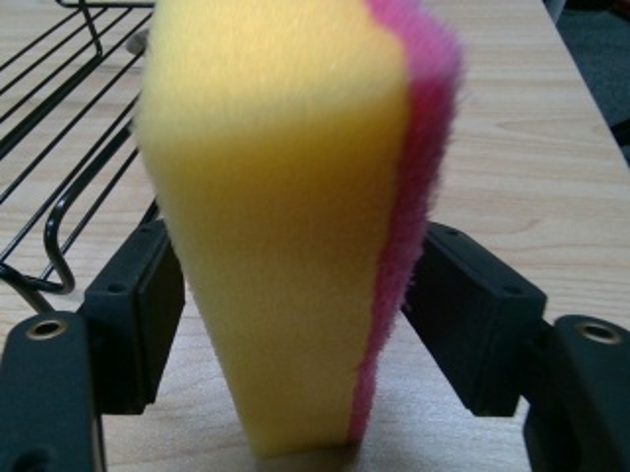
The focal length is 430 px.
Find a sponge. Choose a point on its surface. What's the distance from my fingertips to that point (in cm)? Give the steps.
Where the fingertips would meet: pixel (293, 260), depth: about 11.2 cm
Sponge: pixel (286, 185), depth: about 4.4 cm
Ahead = object depth - fingertip depth = 4.4 - 11.2 = -6.8 cm
Right of the fingertips: about -0.6 cm
Down from the fingertips: about -1.2 cm
Total distance = sqrt(ahead^2 + right^2 + down^2) = sqrt((-6.8)^2 + (-0.6)^2 + (-1.2)^2) = 6.9 cm
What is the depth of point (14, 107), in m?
0.257
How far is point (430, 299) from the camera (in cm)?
8.8
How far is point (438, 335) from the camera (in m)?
0.086
